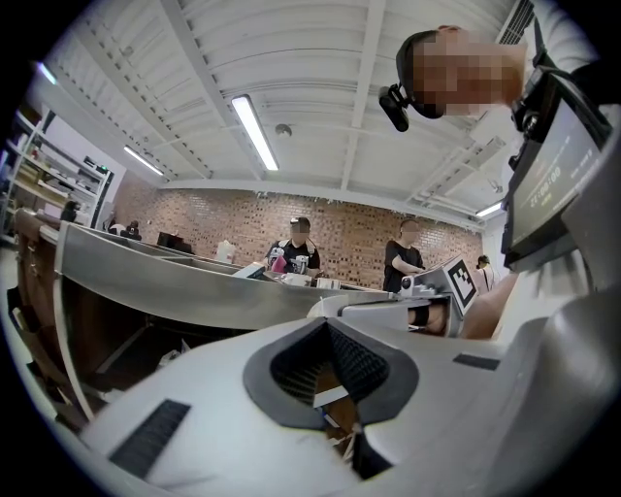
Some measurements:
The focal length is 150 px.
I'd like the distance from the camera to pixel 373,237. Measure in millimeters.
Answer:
2358 mm
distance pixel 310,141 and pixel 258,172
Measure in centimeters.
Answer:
114.9 cm
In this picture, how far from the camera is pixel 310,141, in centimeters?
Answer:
177.4 cm
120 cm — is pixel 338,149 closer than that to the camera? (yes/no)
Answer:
no
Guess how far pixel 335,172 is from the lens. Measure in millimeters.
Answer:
2319 mm
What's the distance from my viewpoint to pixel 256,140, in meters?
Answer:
1.401 m
